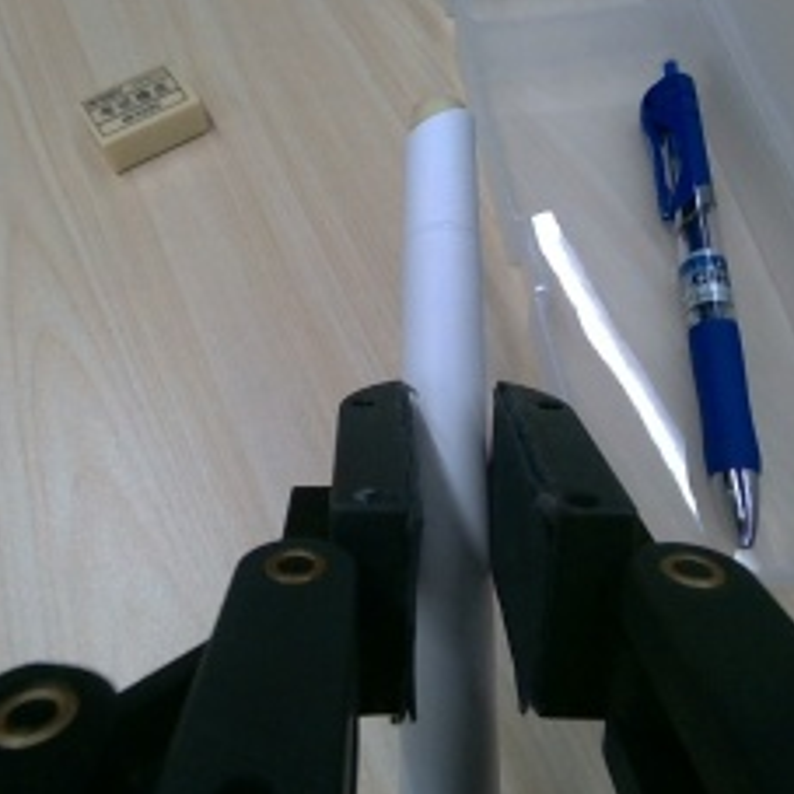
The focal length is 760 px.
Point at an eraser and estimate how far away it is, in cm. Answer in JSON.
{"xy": [145, 117], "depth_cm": 22.3}
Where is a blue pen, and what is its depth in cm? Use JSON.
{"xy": [669, 99], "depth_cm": 21.9}
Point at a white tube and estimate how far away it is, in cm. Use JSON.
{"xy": [449, 743], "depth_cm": 8.2}
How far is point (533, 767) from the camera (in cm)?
15.1
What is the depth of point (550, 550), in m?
0.071
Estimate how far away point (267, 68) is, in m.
0.248
